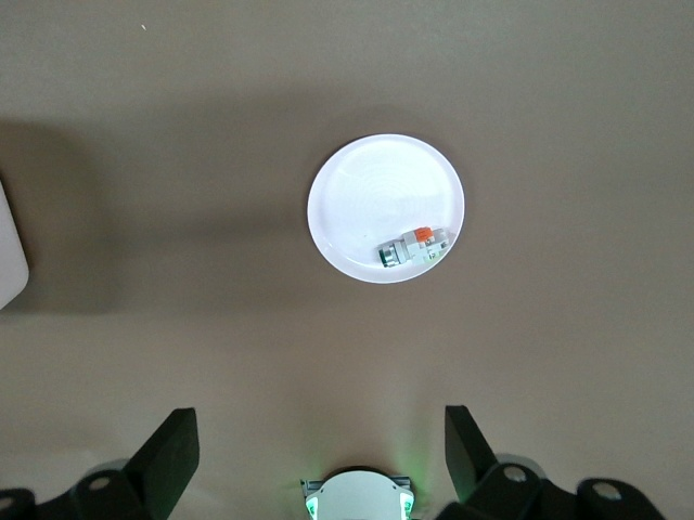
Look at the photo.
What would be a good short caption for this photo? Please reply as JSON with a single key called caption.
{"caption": "A robot gripper facing a small item on a round white plate"}
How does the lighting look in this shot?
The light is uneven, with soft shadows to the left of the objects and a very bright white plate.
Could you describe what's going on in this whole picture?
A round white plate sits on a plain grey-beige surface, holding a small clear and white object with an orange part. Two black gripper fingers reach in from the bottom corners, with a white piece glowing green between them. Part of another white object shows at the left edge.
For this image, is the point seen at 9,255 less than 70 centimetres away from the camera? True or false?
true
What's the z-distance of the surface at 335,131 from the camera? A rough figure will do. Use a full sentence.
In this image, the depth of the surface at 335,131 is roughly 47 centimetres.
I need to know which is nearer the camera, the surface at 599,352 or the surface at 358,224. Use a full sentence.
Of the surface at 599,352 and the surface at 358,224, nearest the camera position is the surface at 358,224.
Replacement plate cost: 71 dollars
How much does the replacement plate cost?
The replacement plate costs 71 dollars.
